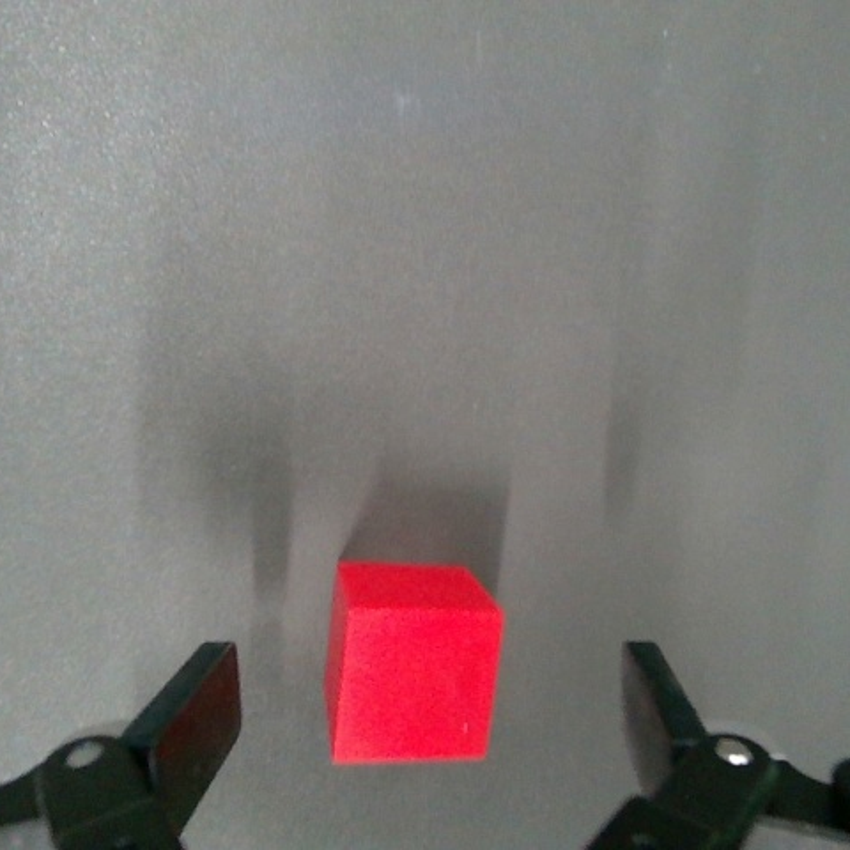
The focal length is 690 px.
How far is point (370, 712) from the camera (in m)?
0.141
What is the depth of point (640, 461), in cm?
19.3
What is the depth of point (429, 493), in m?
0.179
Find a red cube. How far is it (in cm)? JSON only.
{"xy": [415, 629], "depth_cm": 14.2}
